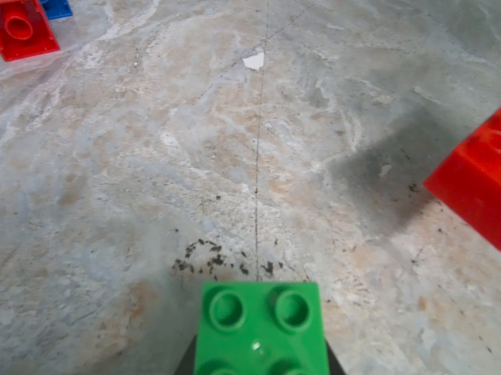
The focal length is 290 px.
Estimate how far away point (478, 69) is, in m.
0.227
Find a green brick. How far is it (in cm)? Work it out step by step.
Pixel: (282, 368)
Opposite edges: (195, 356), (327, 356)
Size in the image = 327 − 195 = 132 px
Actual size ≈ 3.1 cm
Distance from the camera = focal length × actual size ÷ size in the image = 290 × 3.1 ÷ 132 = 6.8 cm
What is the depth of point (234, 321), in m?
0.068
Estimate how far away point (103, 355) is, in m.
0.102
